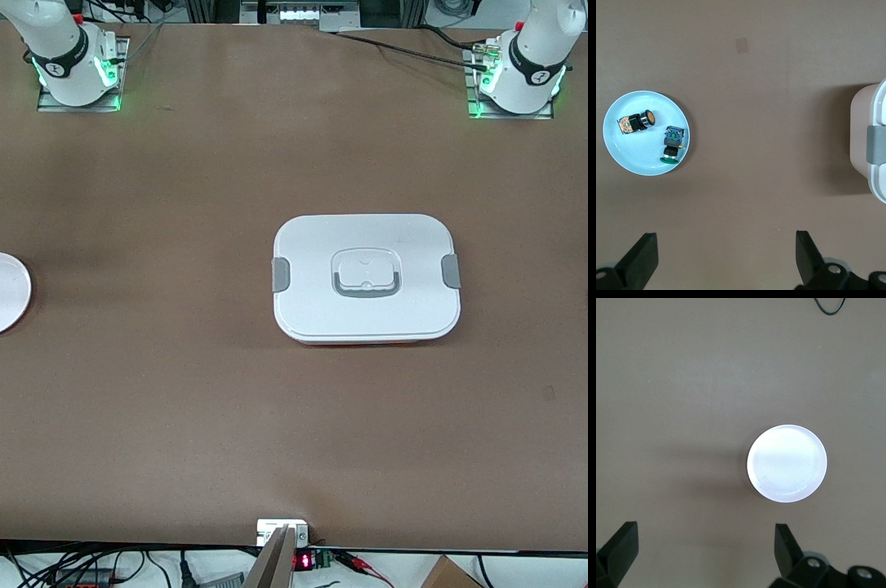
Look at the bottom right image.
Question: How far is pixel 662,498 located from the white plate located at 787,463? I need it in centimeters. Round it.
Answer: My estimate is 32 centimeters.

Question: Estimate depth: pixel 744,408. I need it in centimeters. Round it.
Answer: It's roughly 54 centimeters from the lens.

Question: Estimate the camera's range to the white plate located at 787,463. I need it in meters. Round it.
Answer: Looks like 0.57 meters.

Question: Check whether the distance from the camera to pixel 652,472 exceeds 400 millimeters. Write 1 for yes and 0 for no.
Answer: 1

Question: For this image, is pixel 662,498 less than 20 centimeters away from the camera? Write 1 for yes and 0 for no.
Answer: 0

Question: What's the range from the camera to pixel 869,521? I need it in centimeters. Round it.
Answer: Roughly 60 centimeters.

